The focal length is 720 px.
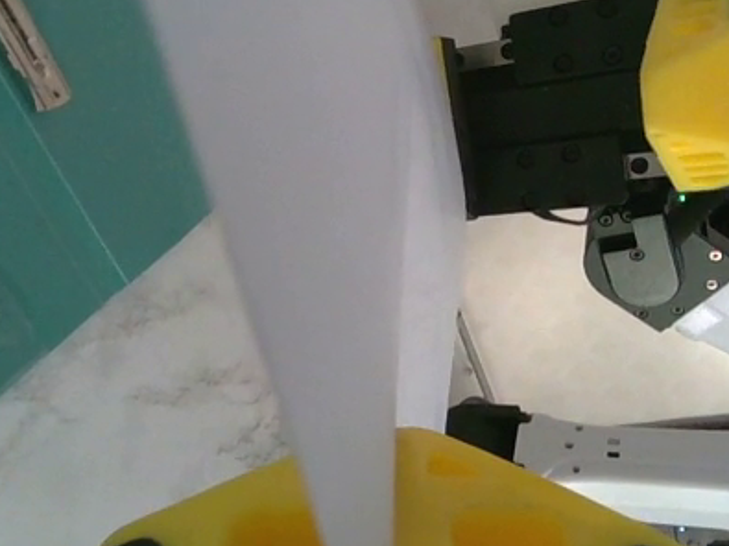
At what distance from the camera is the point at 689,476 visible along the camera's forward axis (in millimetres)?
451

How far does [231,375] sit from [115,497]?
0.388 ft

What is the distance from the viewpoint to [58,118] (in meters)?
0.396

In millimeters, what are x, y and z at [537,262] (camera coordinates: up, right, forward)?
(12, 189, 785)

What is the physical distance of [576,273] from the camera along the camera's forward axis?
2.540ft

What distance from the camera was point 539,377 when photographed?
0.860 meters

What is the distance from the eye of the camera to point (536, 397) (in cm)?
87.7

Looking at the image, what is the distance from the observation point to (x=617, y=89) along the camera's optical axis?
22.6cm

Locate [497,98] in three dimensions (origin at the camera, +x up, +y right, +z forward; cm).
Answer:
(5.9, 4.5, 23.9)

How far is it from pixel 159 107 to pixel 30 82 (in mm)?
97

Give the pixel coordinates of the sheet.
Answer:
[299,135]

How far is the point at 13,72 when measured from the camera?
0.376 meters

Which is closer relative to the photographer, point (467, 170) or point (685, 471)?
point (467, 170)

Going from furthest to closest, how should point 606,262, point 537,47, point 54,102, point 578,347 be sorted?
1. point 578,347
2. point 54,102
3. point 606,262
4. point 537,47

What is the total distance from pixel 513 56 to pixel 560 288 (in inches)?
23.10

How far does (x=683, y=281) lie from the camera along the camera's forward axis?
33.3 centimetres

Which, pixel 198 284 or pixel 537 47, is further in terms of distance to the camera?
pixel 198 284

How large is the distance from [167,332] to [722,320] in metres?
0.312
